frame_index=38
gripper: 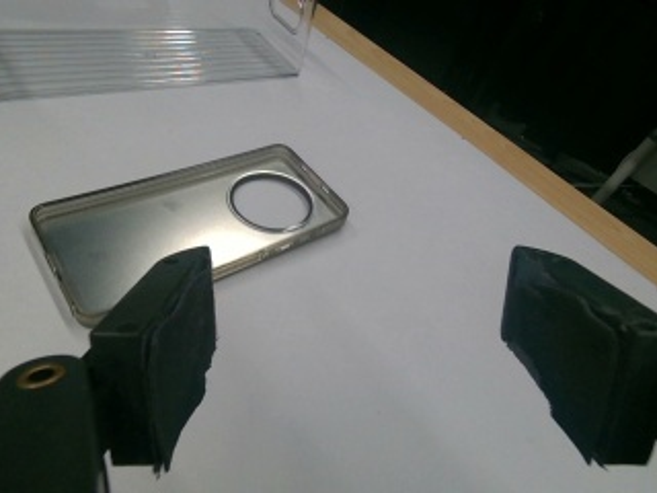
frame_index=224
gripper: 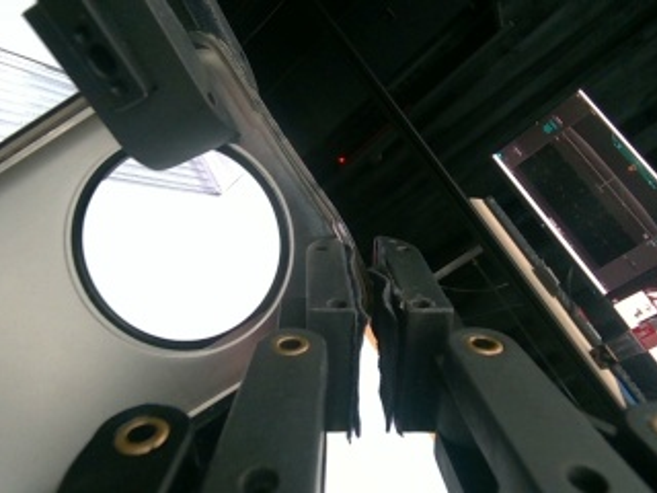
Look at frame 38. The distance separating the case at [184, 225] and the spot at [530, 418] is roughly 0.215 m.
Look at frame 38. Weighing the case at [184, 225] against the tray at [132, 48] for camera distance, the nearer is the case.
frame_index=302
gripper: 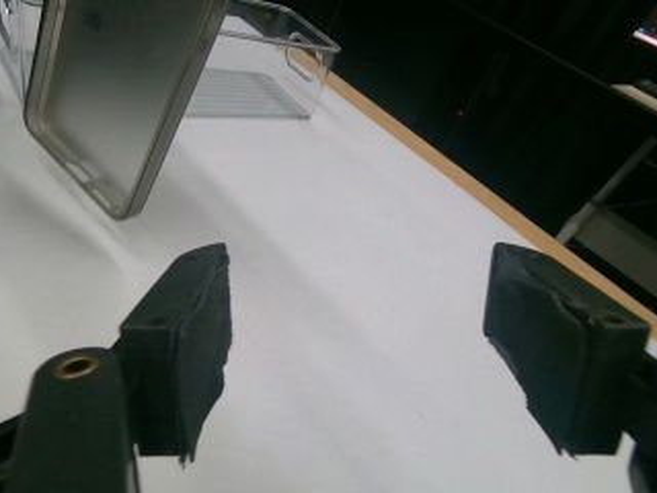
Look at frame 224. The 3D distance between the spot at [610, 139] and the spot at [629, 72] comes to 0.224 m.
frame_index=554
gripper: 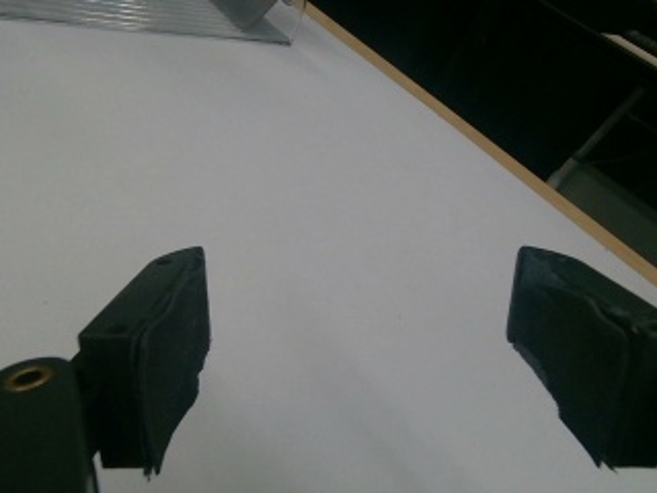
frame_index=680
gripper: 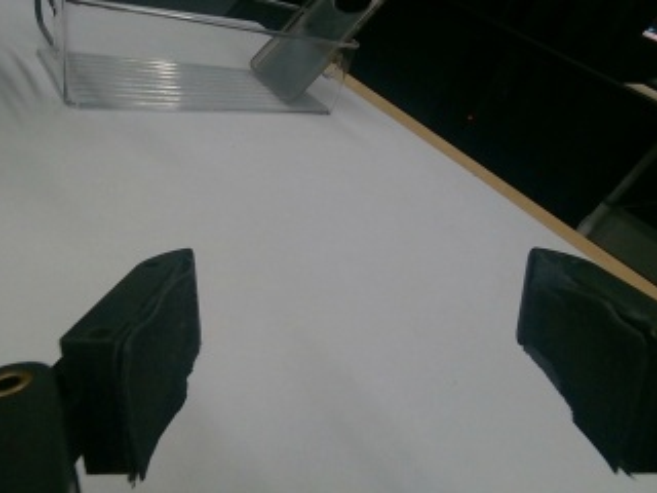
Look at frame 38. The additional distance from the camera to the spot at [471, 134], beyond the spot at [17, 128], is 0.200 m.
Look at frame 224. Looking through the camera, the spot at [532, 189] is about 1.553 m away.
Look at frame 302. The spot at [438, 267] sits 0.337 m from the camera.
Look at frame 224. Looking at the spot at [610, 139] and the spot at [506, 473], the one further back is the spot at [610, 139].
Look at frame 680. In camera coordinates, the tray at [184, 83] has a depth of 0.369 m.
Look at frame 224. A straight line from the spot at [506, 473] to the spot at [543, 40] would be 1.830 m long.
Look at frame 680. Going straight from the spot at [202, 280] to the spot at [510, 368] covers 0.181 m.
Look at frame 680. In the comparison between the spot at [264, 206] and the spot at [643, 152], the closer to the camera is the spot at [264, 206].
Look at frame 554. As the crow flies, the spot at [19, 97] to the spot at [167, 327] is 0.228 m.
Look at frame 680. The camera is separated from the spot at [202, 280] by 0.228 m.
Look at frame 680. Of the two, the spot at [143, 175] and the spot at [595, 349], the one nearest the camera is the spot at [595, 349].
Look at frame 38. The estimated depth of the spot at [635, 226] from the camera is 1.710 m.
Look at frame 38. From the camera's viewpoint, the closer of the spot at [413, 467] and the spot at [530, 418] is the spot at [413, 467].
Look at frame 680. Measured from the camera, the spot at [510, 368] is 0.260 m away.
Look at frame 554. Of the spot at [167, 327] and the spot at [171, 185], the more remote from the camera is the spot at [171, 185].
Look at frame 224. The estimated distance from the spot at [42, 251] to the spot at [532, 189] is 1.663 m.
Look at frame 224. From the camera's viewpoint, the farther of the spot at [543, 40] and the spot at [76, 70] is the spot at [543, 40].
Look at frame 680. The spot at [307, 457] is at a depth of 0.177 m.
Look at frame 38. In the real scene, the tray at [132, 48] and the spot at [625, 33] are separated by 1.427 m, point to point.
